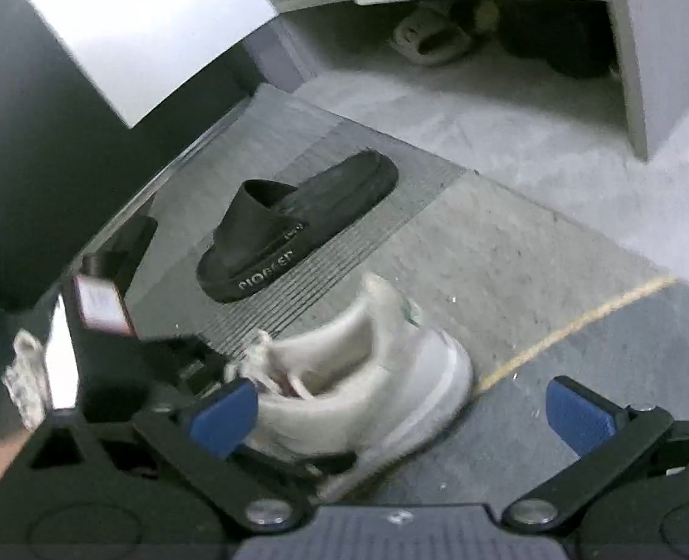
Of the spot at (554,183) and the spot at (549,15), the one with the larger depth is the spot at (549,15).
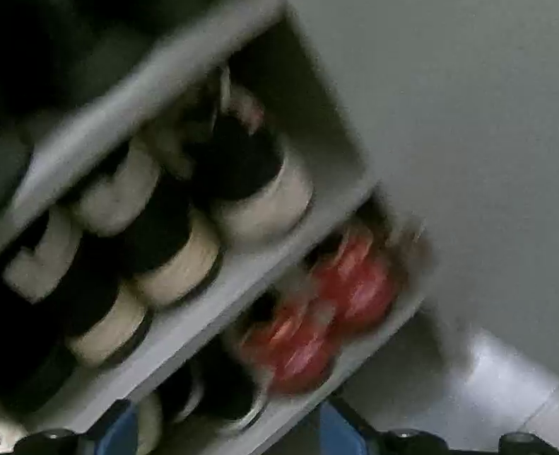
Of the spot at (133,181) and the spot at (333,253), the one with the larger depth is the spot at (333,253).
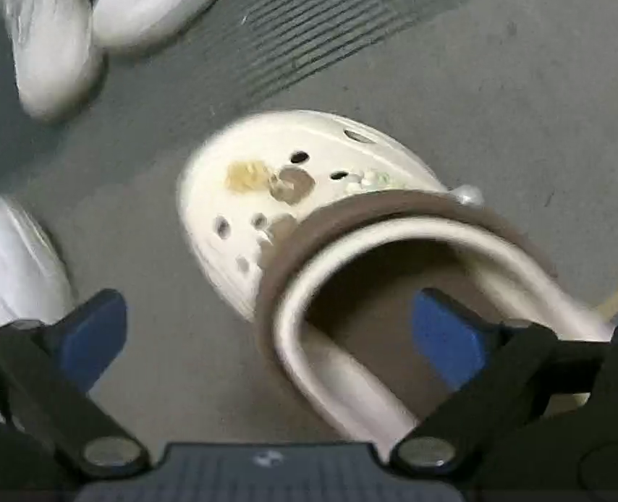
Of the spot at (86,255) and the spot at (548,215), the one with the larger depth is the spot at (86,255).
